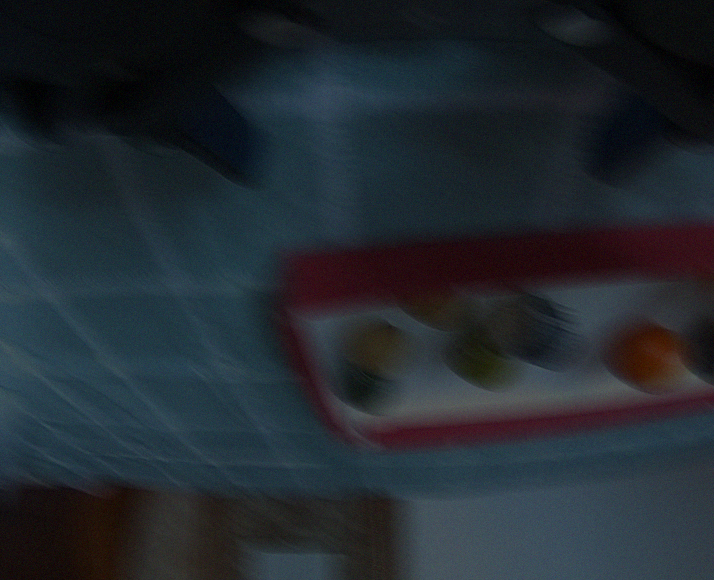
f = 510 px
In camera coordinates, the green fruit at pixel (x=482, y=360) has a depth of 264 mm.
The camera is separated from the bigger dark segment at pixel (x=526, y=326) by 236 mm.
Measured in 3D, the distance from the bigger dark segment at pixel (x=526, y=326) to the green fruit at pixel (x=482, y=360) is 37 mm.
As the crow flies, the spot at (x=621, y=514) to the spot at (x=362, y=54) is 917 mm.
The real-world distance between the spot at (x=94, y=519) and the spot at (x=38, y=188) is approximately 999 mm.
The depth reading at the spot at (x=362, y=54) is 150 mm.
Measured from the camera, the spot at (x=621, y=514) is 770 mm away.
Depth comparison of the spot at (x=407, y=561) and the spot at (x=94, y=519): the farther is the spot at (x=94, y=519).
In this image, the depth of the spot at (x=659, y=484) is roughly 772 mm.
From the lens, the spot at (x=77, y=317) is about 286 mm away.
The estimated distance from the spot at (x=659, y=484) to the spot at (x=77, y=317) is 941 mm.
